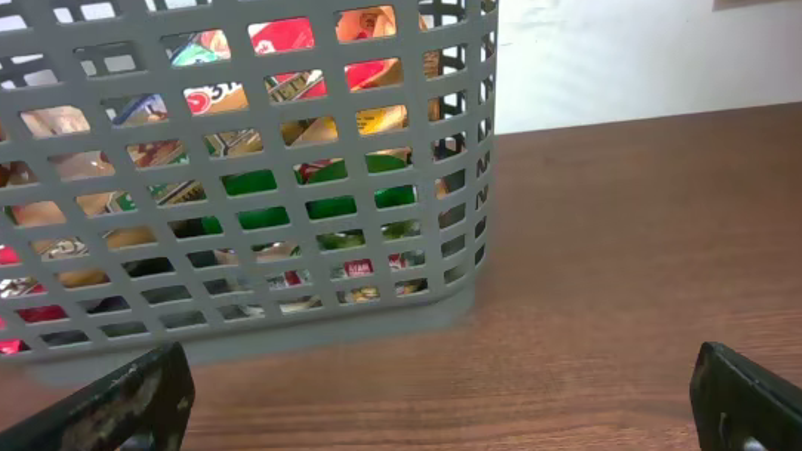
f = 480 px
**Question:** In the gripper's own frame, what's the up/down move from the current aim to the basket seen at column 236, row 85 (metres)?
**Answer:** up: 0.025

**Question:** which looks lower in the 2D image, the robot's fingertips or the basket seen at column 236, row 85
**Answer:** the robot's fingertips

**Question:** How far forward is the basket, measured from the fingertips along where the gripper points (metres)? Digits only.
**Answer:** 0.147

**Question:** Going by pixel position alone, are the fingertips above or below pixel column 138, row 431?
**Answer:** above

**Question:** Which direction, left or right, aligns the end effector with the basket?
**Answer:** left

